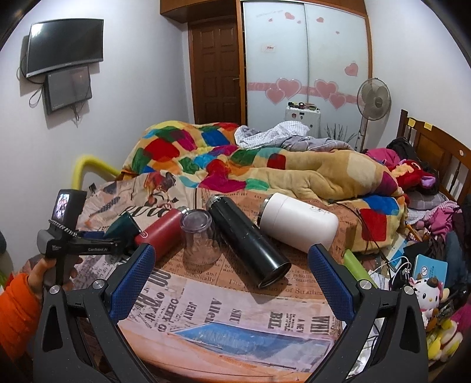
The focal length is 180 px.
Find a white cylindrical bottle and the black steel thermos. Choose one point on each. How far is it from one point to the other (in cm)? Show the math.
White cylindrical bottle: pixel (297, 221), depth ≈ 28.2 cm
Black steel thermos: pixel (247, 239), depth ≈ 27.7 cm
Difference across the image ≈ 8.7 cm
Depth difference = 28.2 - 27.7 = 0.5 cm
Total distance = √(difference across the image² + depth difference²) = √(8.7² + 0.5²) = 8.7 cm
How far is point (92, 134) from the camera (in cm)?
110.1
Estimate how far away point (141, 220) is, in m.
0.417
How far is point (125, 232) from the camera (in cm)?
31.3
